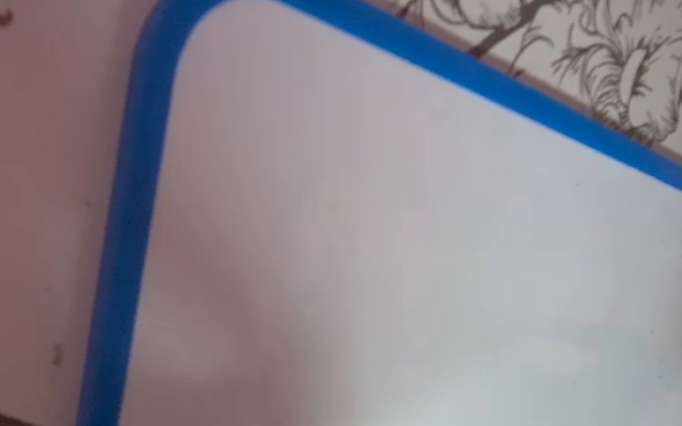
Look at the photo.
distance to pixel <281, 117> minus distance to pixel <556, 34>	-45 millimeters.
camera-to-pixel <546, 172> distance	148 millimeters.
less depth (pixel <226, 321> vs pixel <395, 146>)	Pixel <226, 321>.
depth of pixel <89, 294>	82 millimeters.
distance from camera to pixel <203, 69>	93 millimeters.
